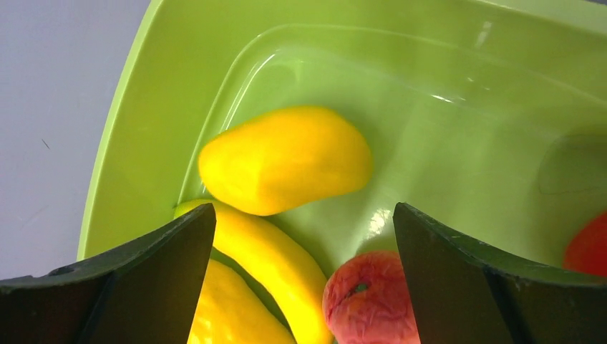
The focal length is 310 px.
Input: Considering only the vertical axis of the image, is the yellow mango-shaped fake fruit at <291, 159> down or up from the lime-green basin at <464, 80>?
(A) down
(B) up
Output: A
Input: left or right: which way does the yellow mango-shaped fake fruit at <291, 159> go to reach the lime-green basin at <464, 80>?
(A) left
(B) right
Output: B
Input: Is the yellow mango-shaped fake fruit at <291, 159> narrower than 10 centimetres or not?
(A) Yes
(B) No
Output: A
